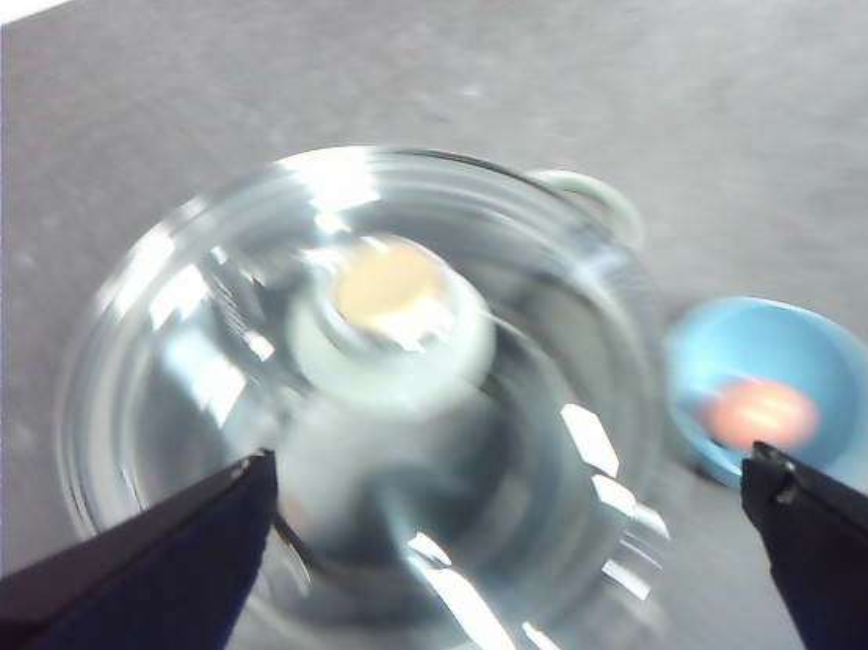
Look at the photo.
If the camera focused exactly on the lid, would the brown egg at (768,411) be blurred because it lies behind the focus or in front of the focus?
Behind the focus.
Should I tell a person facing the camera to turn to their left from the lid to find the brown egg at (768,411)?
Yes.
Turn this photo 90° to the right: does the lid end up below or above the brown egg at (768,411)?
Above.
